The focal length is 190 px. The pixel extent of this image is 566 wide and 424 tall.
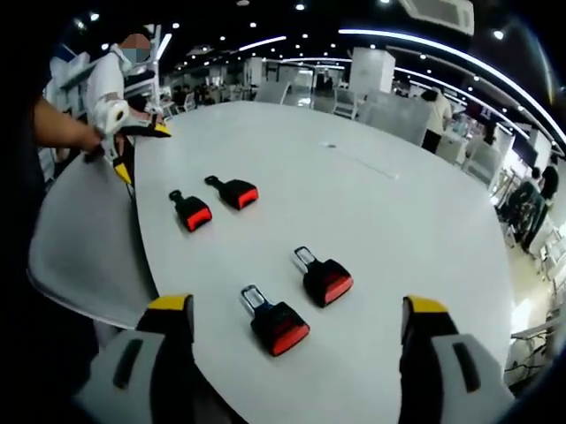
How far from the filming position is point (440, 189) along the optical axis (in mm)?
466

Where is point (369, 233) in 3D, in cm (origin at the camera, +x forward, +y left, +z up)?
(30.3, -13.9, -3.0)

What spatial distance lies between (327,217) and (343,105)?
312.1cm

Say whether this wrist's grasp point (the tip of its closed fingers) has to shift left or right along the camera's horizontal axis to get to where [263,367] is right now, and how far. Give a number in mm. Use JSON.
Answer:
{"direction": "left", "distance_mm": 30}

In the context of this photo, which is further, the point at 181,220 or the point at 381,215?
the point at 381,215

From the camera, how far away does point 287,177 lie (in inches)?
16.81

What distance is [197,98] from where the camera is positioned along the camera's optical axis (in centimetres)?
420.7

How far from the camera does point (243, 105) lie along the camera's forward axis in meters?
1.35

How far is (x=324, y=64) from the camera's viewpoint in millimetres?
4415

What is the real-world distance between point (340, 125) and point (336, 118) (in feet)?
0.66

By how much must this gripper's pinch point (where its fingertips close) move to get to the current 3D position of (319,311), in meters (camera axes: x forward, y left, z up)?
(0.077, -0.033, -0.052)

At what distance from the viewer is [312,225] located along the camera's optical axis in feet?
1.02

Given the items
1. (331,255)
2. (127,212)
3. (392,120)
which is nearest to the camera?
(331,255)

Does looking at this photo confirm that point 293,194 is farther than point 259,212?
Yes

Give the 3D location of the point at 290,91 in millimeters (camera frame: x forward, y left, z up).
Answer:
(5002, -43, 3986)

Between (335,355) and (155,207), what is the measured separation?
0.42 m

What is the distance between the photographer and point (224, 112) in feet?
3.71

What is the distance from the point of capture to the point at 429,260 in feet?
0.85

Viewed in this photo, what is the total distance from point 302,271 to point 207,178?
31.0 centimetres

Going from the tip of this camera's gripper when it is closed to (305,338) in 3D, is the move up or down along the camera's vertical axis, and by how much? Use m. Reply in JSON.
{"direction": "down", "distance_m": 0.075}

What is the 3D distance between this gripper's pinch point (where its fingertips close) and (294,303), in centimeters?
9.5

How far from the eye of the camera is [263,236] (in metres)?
0.29

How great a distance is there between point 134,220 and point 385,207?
1.818 feet

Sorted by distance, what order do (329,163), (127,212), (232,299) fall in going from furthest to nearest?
(329,163) > (127,212) > (232,299)

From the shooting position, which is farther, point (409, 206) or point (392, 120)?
point (392, 120)

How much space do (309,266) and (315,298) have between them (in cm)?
4.3

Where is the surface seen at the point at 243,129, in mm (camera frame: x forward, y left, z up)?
(748, 201, 386)
